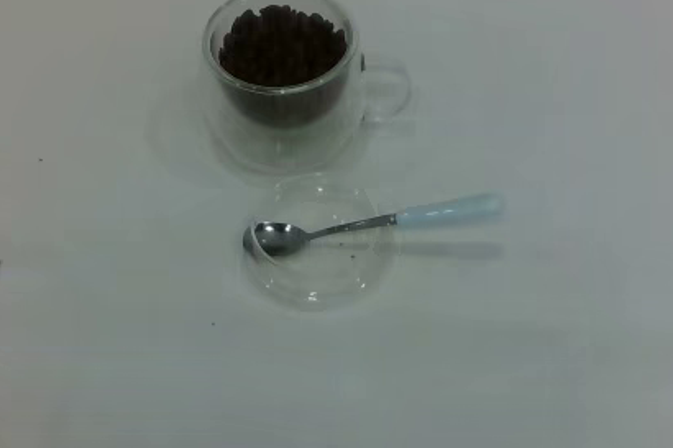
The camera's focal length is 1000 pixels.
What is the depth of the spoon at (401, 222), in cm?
57.9
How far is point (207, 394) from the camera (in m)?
0.526
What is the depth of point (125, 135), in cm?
62.3
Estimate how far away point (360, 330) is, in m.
0.544
